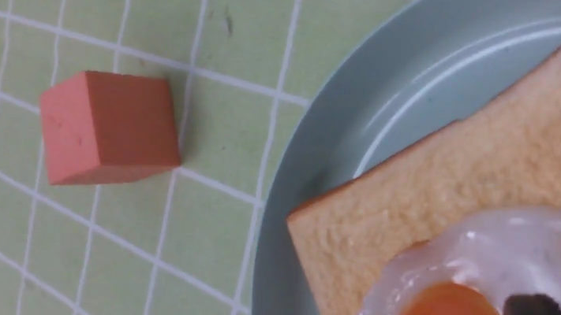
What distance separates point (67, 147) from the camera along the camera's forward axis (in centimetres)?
27.8

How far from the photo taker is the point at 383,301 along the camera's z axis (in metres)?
0.194

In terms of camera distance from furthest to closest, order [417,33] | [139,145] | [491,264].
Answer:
[139,145] → [417,33] → [491,264]

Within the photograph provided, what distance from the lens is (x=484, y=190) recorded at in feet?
0.573

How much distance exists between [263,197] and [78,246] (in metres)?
0.119

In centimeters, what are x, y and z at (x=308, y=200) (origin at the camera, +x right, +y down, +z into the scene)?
(0.9, 1.4, 22.5)

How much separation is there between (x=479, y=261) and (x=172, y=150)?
148 millimetres

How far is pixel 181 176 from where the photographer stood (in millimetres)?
288

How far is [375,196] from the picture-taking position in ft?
0.650

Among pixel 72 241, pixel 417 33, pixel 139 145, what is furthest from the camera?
pixel 72 241

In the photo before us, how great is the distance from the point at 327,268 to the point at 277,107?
6.7 centimetres

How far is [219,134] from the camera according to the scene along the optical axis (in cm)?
27.3

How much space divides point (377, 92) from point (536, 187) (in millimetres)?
62

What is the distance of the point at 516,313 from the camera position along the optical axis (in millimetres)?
100

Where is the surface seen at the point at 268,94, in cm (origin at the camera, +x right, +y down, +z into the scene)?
(-0.4, -2.2, 25.5)

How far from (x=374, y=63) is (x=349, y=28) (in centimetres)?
3.0

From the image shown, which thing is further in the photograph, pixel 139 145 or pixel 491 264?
pixel 139 145

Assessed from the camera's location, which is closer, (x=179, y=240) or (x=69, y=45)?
(x=179, y=240)

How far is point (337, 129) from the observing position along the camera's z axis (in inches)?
8.58

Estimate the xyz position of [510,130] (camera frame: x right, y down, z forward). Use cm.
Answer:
(5.6, -0.7, 16.9)

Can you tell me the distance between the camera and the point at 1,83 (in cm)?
38.7

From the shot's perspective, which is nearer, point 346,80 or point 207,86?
point 346,80

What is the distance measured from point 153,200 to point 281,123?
77mm
